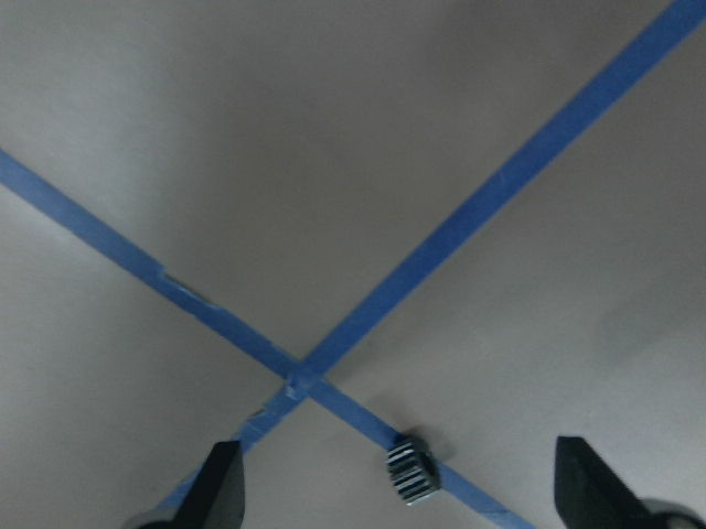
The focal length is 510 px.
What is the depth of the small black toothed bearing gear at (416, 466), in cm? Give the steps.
Actual size ≈ 1.8 cm
Opposite edges: (391, 479), (433, 458)
Size in pixels = √((433 − 391)² + (479 − 458)²) = 47 px
Depth = focal length × actual size / size in pixels = 510 × 1.8 / 47 = 19.5 cm
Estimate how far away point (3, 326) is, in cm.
16.9
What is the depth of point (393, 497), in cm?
20.2
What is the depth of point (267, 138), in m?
0.14
